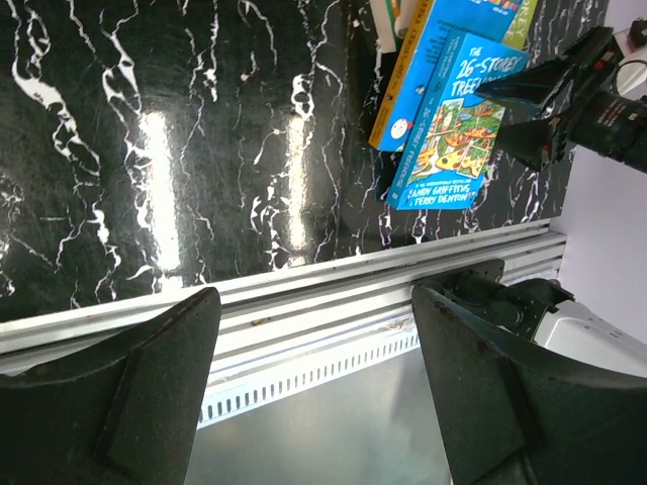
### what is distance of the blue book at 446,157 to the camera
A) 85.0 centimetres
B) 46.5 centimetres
B) 46.5 centimetres

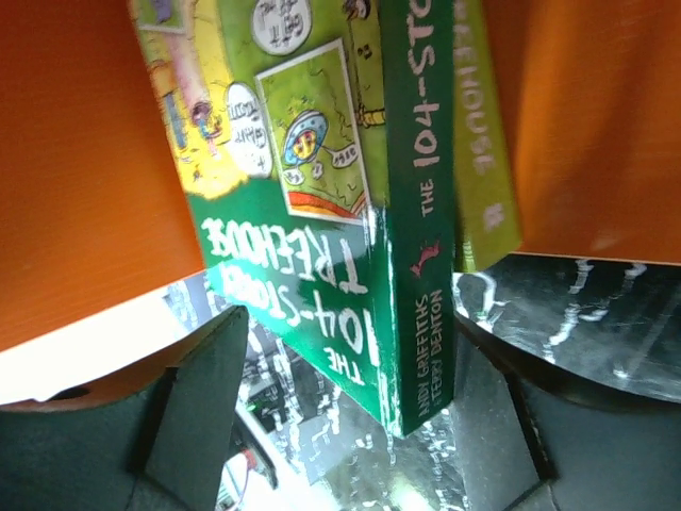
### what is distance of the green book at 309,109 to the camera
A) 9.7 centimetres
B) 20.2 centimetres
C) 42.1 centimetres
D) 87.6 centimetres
A) 9.7 centimetres

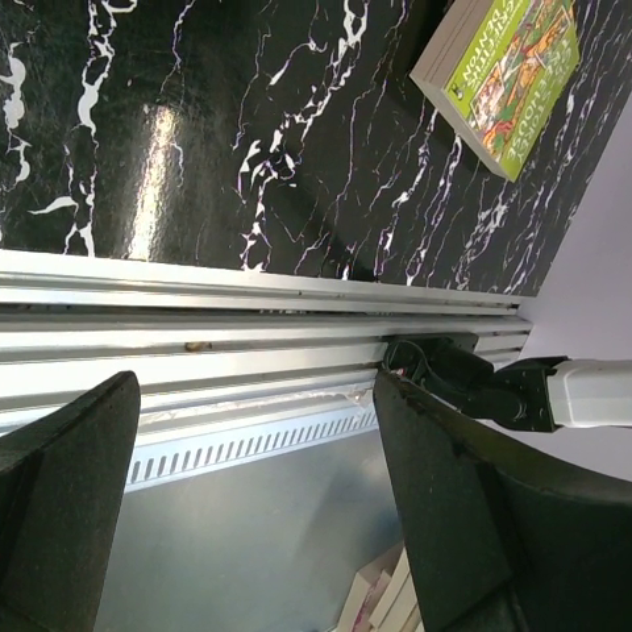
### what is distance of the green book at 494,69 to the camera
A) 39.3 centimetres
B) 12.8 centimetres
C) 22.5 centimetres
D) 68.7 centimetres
A) 39.3 centimetres

